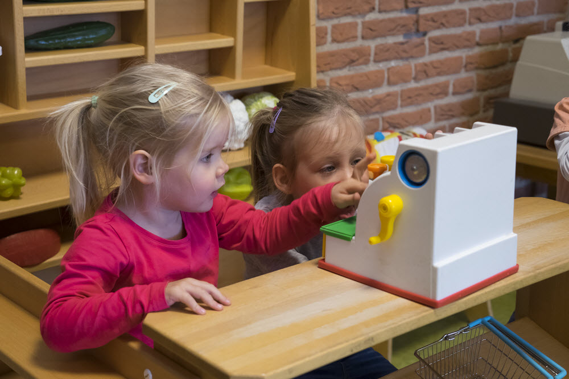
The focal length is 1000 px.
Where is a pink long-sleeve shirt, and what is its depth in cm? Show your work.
Pixel: (152, 260)
Endpoints: (42, 313), (329, 194)
Size in pixels = √((329 − 42)² + (313 − 194)²) = 311 px
Actual size ≈ 49.6 cm
Distance from the camera = focal length × actual size / size in pixels = 1000 × 49.6 / 311 = 159.5 cm
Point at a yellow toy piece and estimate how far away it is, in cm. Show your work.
Pixel: (387, 217)
Endpoints: (378, 243), (395, 194)
Size in pixels = √((395 − 378)² + (243 − 194)²) = 52 px
Actual size ≈ 7.2 cm
Distance from the camera = focal length × actual size / size in pixels = 1000 × 7.2 / 52 = 138.5 cm
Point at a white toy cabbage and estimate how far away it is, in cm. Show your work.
Pixel: (239, 123)
Endpoints: (235, 98), (239, 148)
Size in pixels = √((239 − 235)² + (148 − 98)²) = 50 px
Actual size ≈ 11.8 cm
Distance from the camera = focal length × actual size / size in pixels = 1000 × 11.8 / 50 = 236.0 cm
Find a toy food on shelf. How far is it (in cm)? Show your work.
Pixel: (70, 36)
Endpoints: (24, 44), (114, 29)
Size in pixels = √((114 − 24)² + (44 − 29)²) = 91 px
Actual size ≈ 19.4 cm
Distance from the camera = focal length × actual size / size in pixels = 1000 × 19.4 / 91 = 213.2 cm
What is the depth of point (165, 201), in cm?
160.8
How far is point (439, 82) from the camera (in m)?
2.995
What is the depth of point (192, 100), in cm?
157.8
